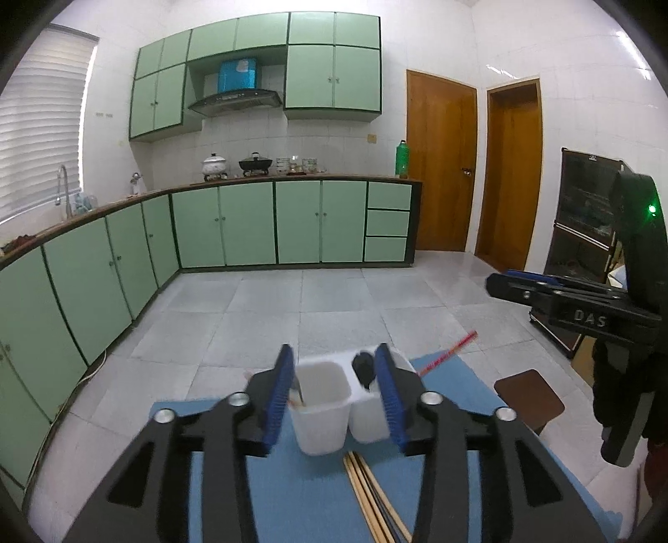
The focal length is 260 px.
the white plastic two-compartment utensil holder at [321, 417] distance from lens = 0.24 m
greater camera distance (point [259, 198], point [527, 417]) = point [259, 198]
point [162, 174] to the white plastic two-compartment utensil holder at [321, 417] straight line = 2.94 m
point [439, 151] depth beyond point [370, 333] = 0.91 m
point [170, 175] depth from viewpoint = 2.14 m
